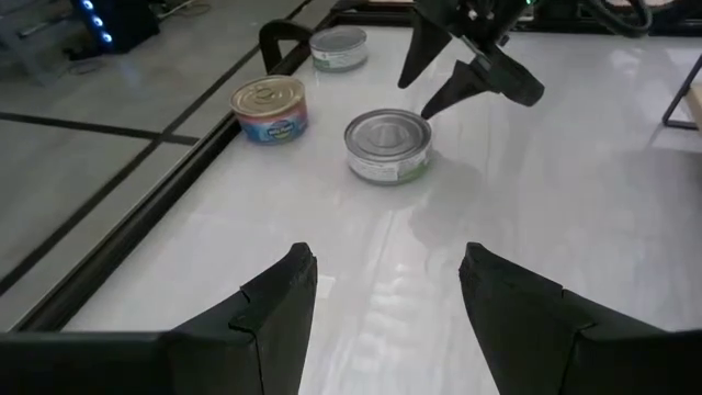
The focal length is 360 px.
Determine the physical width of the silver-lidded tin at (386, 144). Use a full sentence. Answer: A gripper closing on the silver-lidded tin at (386, 144) needs an opening of about 0.084 m.
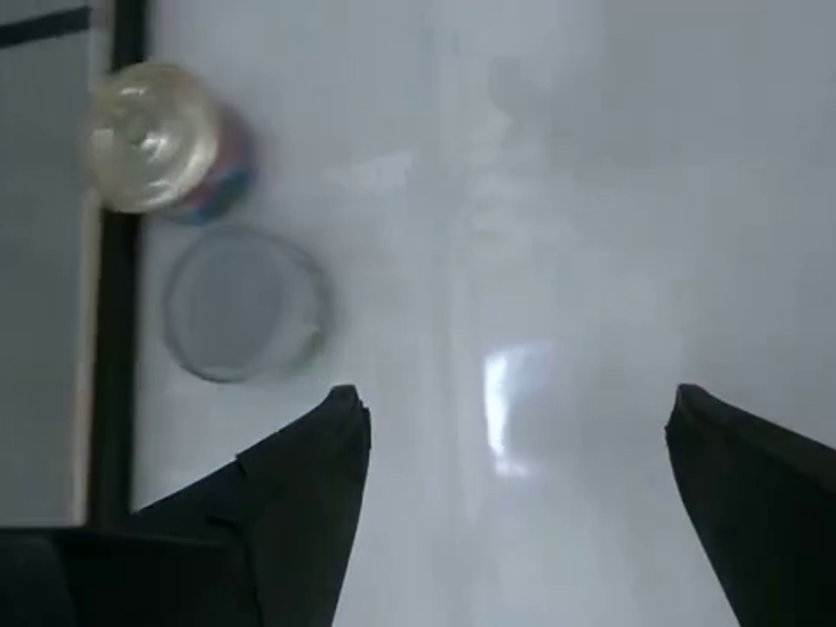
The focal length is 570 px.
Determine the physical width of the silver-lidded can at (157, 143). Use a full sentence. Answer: A gripper closing on the silver-lidded can at (157, 143) needs an opening of about 0.085 m.
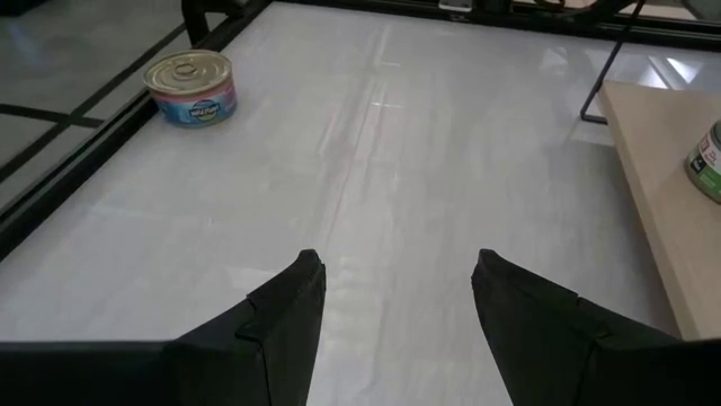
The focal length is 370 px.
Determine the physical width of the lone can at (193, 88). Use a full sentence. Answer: A gripper closing on the lone can at (193, 88) needs an opening of about 0.077 m.
